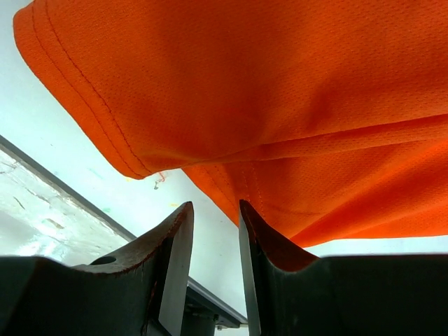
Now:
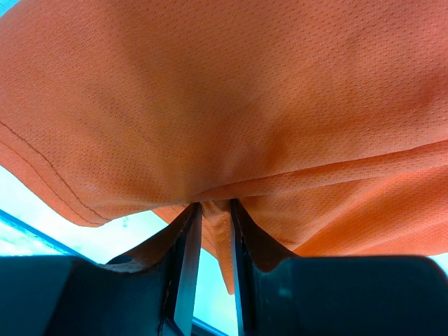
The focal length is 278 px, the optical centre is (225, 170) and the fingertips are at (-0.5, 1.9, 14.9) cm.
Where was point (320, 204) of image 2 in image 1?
[351, 171]
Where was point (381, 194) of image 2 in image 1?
[414, 165]
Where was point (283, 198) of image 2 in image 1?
[314, 163]
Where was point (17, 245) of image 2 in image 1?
[51, 203]
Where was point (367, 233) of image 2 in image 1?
[392, 206]
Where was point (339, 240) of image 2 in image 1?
[362, 213]
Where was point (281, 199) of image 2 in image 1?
[313, 164]
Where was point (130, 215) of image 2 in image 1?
[170, 171]
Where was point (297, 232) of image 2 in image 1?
[323, 201]
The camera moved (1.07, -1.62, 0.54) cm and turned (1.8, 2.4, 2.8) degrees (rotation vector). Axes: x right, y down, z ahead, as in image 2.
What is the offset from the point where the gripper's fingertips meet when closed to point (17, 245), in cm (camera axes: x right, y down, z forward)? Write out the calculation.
In image 1: (51, 203)
Lens distortion: small
With the camera's turn undone = (51, 203) rotated by (-1.8, -2.4, -2.8) degrees = (36, 222)
Disparity in y = 222 - 245 = -23 px
Pixels from centre = 222 - 170 = 52 px
Depth = (focal length * move down - pixels from centre * move ahead) / disparity = (278 * (-1.62) - 52 * 0.54) / (-23) = (-450.36 - 28.08) / (-23) = -478.44 / (-23) = 20.8 cm
Right of the camera ~ -15.8 cm
Down from the camera ~ 5.7 cm
From the fingertips = (right, down, depth) - fingertips = (-15.8, 5.7, 20.8) - (-0.5, 1.9, 14.9) = (-15.3, 3.8, 5.9) cm
If I closed now, would that point be between the fingertips? no
